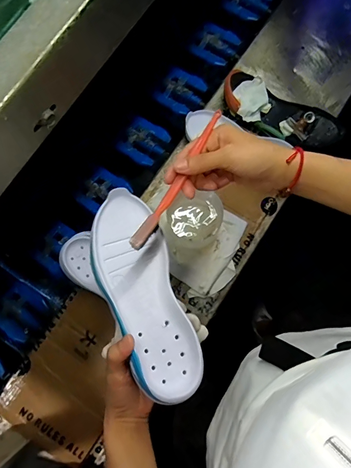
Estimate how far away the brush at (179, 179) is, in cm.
36.1
